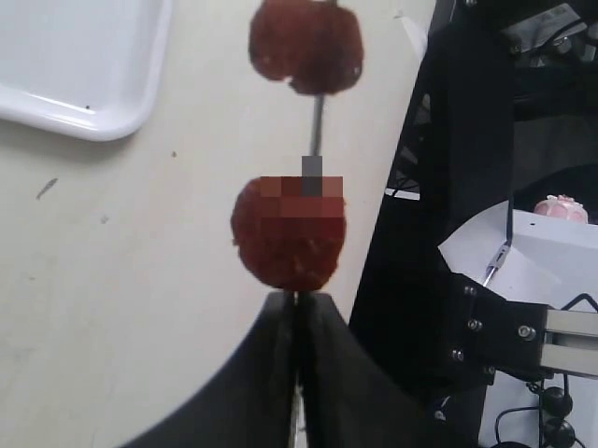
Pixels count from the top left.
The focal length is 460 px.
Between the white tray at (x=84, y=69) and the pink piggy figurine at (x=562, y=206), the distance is 653mm.
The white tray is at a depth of 251mm.
